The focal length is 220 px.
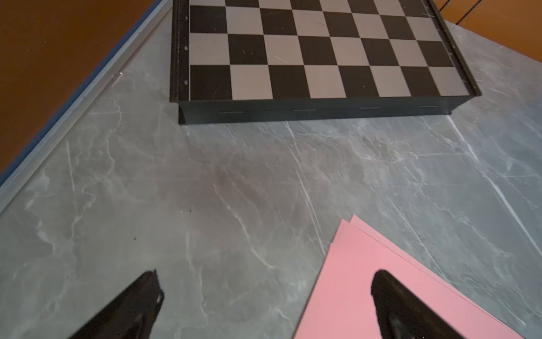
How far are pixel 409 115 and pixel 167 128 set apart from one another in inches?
10.46

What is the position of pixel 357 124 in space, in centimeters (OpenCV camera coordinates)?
(9.5, -4.7, 24.7)

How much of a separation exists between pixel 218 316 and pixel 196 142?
0.137 meters

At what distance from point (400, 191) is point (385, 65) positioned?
0.402 feet

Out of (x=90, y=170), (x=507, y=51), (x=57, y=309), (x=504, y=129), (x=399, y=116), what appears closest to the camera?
(x=57, y=309)

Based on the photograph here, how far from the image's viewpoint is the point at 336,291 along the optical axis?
19.1 centimetres

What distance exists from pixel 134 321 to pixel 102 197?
14.1 cm

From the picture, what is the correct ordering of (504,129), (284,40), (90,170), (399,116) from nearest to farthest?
(90,170), (284,40), (399,116), (504,129)

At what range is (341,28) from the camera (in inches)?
9.28

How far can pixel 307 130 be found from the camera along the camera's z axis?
23.4 cm

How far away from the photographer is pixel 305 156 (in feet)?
0.737

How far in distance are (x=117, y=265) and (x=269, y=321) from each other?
0.121 m

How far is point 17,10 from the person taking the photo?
0.532 feet

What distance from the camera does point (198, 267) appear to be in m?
0.180

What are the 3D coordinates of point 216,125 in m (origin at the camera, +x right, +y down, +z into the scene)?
(-0.054, -0.041, 0.218)

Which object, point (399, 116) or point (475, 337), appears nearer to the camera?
point (475, 337)

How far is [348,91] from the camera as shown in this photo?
8.30 inches

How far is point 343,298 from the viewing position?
7.48 inches

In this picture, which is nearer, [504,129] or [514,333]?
[514,333]

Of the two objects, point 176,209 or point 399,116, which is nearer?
point 176,209

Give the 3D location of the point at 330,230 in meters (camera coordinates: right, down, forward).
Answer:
(0.054, 0.051, 0.206)

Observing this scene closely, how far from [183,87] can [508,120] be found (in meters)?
0.391

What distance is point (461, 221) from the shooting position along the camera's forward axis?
0.759ft
